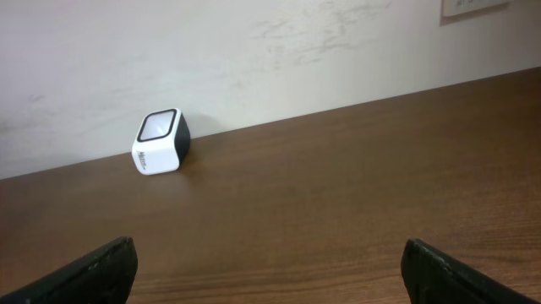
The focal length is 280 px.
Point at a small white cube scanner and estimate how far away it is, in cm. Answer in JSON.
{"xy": [161, 147], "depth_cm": 51.1}
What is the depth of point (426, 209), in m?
0.310
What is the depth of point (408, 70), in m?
0.568
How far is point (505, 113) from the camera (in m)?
0.439
